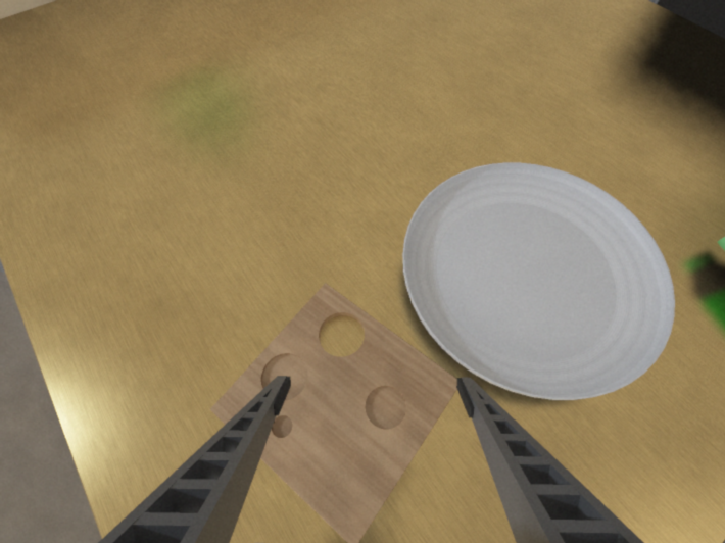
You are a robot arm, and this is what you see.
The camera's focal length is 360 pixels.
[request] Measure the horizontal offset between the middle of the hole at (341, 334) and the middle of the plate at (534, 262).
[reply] 21.1 centimetres
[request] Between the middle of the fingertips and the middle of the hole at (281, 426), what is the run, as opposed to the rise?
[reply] 8.0 centimetres
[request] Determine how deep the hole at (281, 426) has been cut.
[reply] 0.6 centimetres
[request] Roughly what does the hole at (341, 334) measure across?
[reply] 4.6 centimetres
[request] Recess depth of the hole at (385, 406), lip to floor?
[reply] 0.6 centimetres
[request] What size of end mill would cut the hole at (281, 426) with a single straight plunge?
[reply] 1.9 centimetres
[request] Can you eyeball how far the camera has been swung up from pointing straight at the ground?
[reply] 27°
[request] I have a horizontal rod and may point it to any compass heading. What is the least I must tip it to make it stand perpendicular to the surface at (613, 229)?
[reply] 65°
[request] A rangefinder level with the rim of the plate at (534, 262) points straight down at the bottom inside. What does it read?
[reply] 2.6 centimetres
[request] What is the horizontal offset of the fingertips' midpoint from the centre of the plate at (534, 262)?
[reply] 22.9 centimetres
